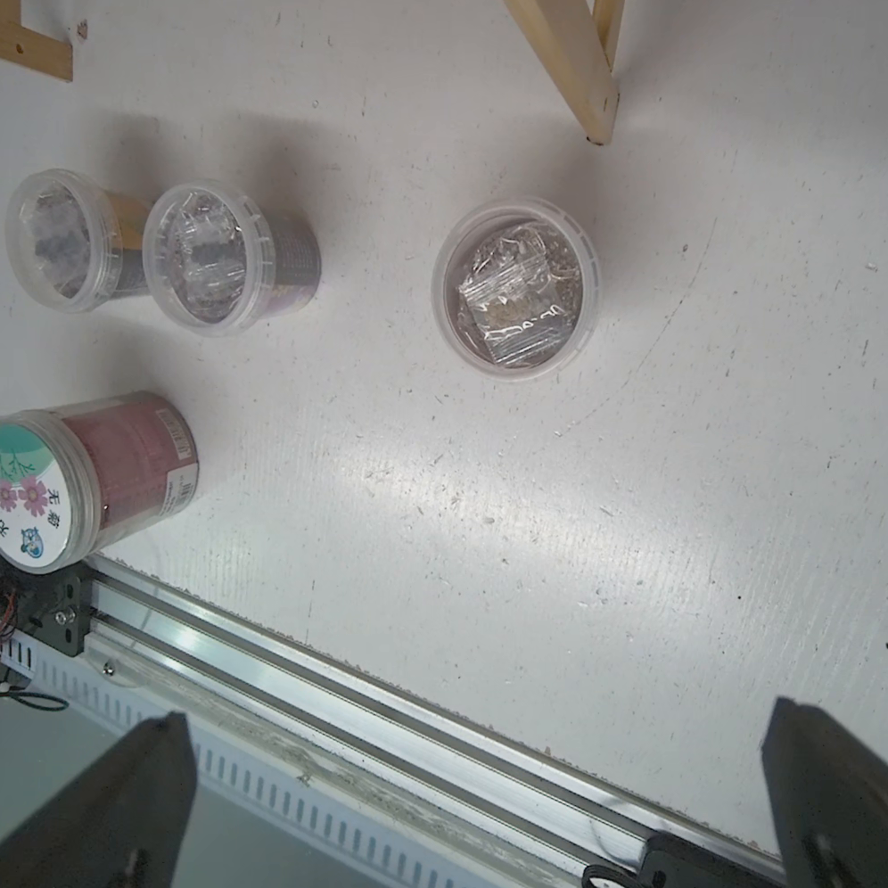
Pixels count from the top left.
For the fingertips to be even with the flowered lid, the arm must advance 7.7 inches.
To reach the flowered lid, the hand has to go left.
